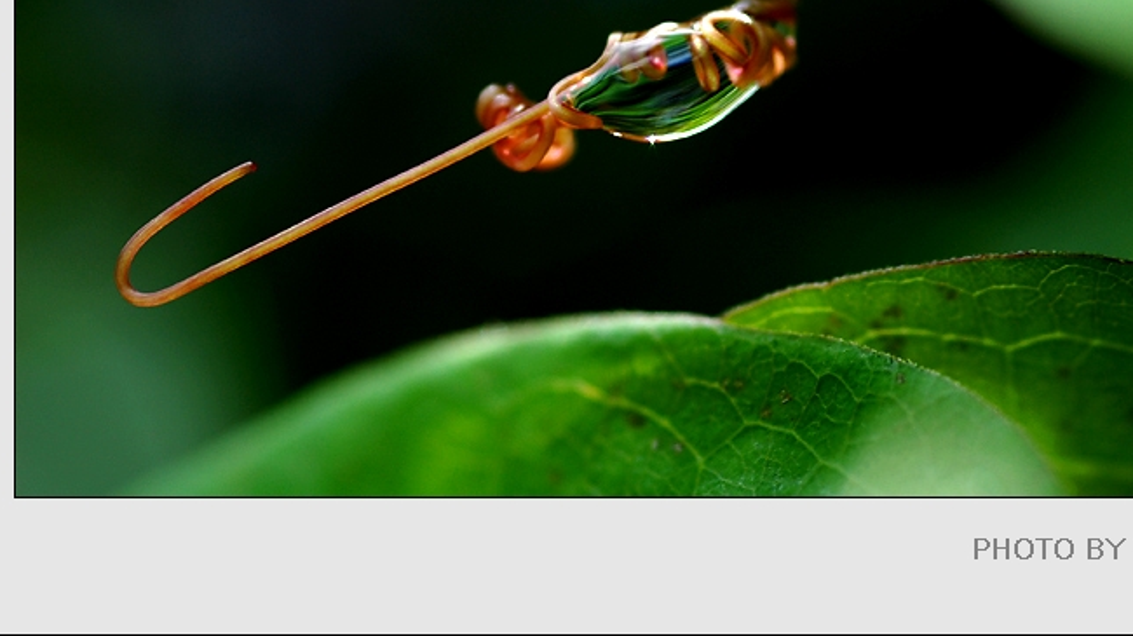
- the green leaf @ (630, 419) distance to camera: 112 millimeters.
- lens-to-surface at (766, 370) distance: 105 millimeters.
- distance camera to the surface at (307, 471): 132 millimeters.
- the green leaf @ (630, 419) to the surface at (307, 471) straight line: 31 millimeters.
